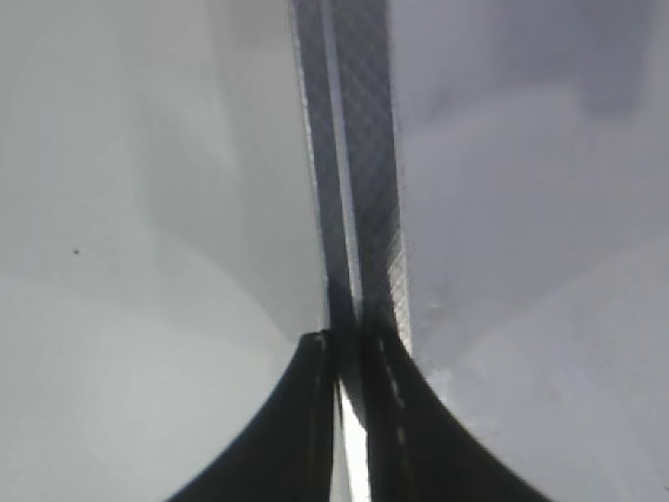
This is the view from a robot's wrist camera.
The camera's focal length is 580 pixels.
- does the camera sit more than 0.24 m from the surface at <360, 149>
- Nope
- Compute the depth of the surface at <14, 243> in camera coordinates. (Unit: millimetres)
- ~120 mm
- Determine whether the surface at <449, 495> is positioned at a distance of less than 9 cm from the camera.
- Yep
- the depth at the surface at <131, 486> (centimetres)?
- ~14.5 cm
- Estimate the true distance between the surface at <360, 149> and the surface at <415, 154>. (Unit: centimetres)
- ~1.0 cm
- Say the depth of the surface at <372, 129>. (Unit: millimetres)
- ~102 mm
